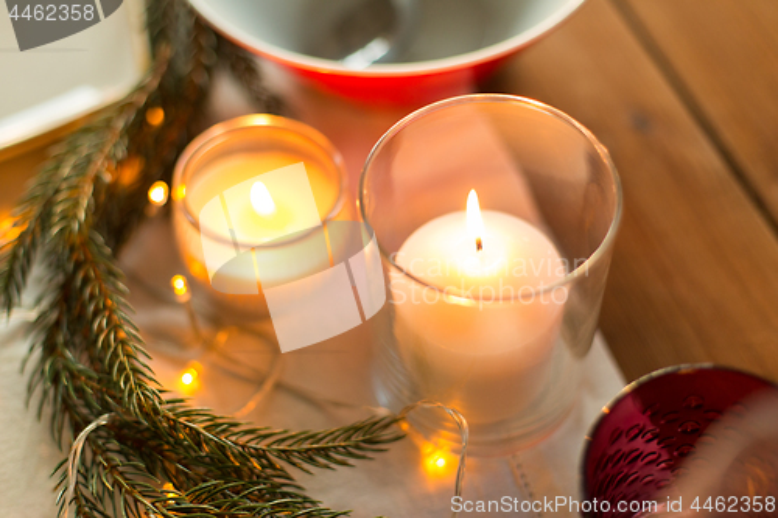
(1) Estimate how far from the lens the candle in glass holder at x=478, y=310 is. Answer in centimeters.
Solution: About 33.5 cm.
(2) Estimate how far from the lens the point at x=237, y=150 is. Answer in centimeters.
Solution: About 42.5 cm.
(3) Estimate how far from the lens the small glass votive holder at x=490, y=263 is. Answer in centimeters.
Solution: About 38.1 cm.
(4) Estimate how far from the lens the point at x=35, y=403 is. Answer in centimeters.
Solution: About 38.3 cm.
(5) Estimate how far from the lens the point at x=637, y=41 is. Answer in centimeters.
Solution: About 48.4 cm.
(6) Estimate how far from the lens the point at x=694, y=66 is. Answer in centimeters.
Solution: About 47.3 cm.
